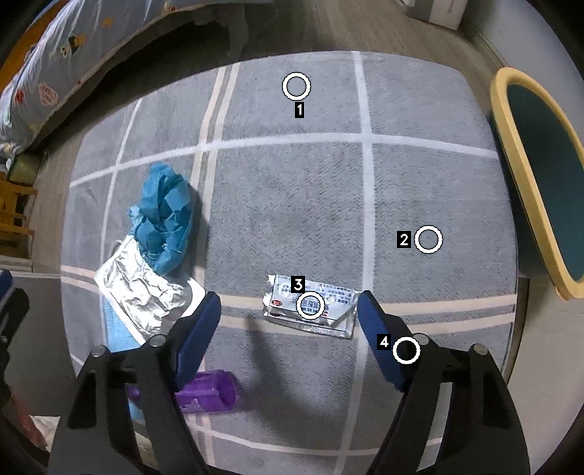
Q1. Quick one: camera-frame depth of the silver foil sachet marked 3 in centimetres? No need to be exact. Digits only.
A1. 13

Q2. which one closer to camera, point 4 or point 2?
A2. point 4

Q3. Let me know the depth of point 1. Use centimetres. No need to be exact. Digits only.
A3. 16

